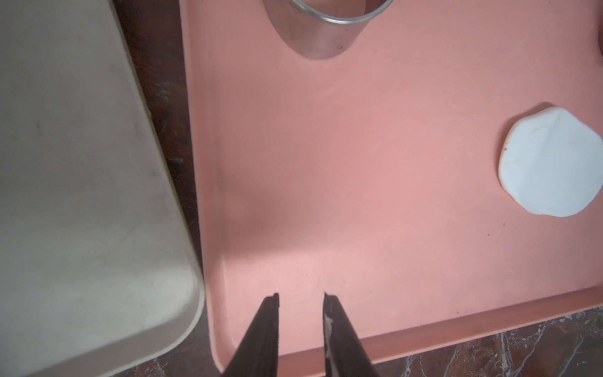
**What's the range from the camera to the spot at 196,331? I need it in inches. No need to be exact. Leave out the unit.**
5

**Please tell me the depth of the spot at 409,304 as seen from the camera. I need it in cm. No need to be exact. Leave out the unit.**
16

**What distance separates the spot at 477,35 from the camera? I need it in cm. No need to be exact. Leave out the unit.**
15

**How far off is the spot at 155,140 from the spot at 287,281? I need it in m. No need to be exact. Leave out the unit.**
0.11

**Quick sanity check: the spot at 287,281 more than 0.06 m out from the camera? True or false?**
true

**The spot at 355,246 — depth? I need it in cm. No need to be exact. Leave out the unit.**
15

